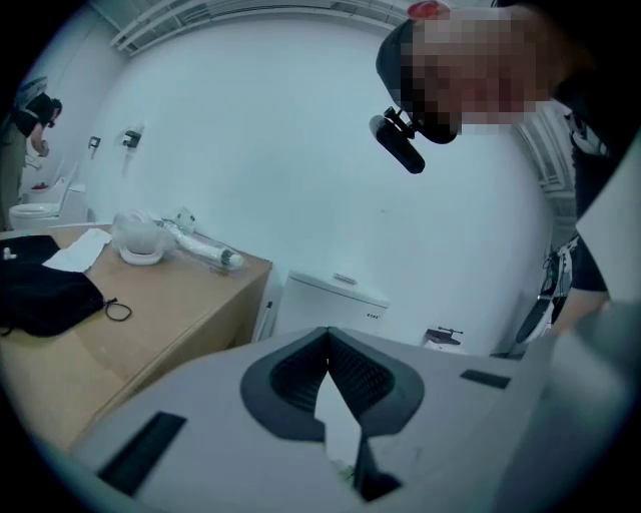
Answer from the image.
Input: depth from camera for the point at column 241, row 238
Give it in m.
Output: 0.621 metres.
Input: Is the point at column 436, row 232 nearer to the point the photo was taken from than the point at column 187, row 242? True or false?
Output: False.
Input: Find the distance between the point at column 386, row 299 and the camera. Give it in m.
Output: 0.489 metres.
Input: Which object, the point at column 206, row 277 or the point at column 439, row 235, has more distance to the camera?
Output: The point at column 439, row 235.
Input: What's the depth of the point at column 242, row 242 in this frame, in m?
Output: 0.623 metres.
Input: Kindly provide the distance between the point at column 242, row 242 and the point at column 241, row 238. Give it in m.
Output: 0.018 metres.
